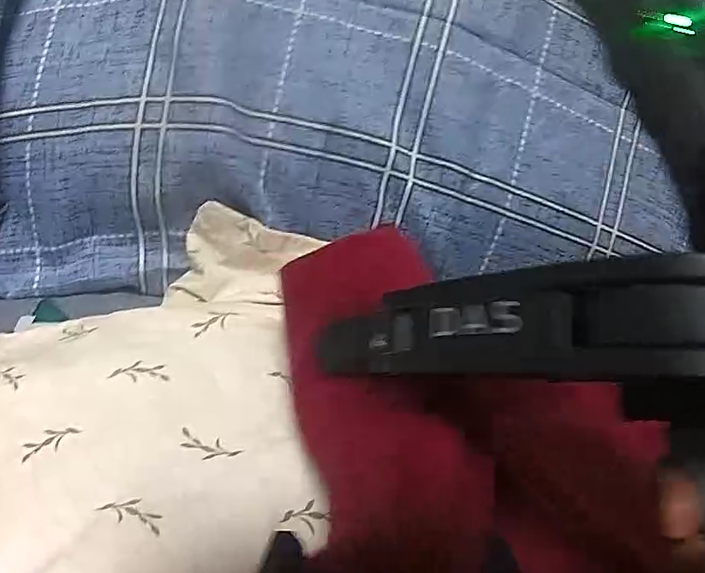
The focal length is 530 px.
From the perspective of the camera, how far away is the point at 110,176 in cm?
27.8

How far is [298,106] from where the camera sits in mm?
290

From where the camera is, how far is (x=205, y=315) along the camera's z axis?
0.262 metres

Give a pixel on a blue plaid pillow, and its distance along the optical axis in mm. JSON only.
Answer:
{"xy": [230, 47], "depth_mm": 276}

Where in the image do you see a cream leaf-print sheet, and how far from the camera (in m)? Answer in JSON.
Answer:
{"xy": [58, 475], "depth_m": 0.166}

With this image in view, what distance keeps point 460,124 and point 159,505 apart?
0.260 metres

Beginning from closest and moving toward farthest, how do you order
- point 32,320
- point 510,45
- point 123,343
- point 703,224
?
point 703,224 → point 123,343 → point 32,320 → point 510,45

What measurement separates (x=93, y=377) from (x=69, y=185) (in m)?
0.130

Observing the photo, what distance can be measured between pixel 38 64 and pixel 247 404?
24.3 centimetres

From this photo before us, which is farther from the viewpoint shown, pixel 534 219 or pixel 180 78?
pixel 534 219

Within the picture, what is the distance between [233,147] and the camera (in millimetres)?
284

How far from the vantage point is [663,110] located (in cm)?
8.8

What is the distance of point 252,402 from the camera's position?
0.222m

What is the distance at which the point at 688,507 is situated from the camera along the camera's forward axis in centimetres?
9.3

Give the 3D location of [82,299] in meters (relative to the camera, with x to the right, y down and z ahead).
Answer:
(-0.166, 0.000, 0.297)

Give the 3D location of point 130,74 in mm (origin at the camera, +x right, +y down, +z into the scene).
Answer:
(-126, -128, 269)

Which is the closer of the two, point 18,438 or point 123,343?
point 18,438

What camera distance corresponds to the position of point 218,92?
0.910 feet

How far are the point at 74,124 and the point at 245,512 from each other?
0.237 m
